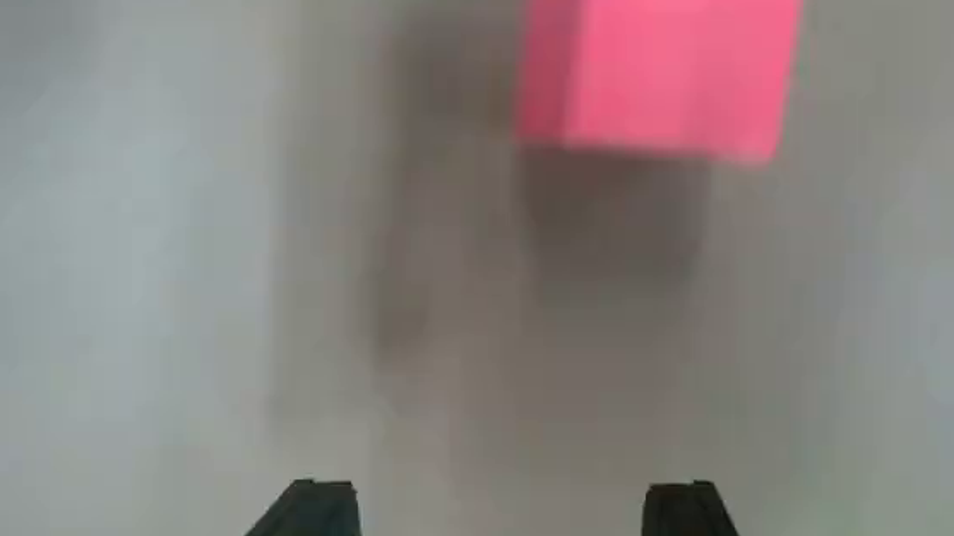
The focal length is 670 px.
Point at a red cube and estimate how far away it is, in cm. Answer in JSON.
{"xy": [667, 5], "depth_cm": 16.5}
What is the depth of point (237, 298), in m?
0.21
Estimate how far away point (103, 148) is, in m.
0.19
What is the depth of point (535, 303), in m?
0.24
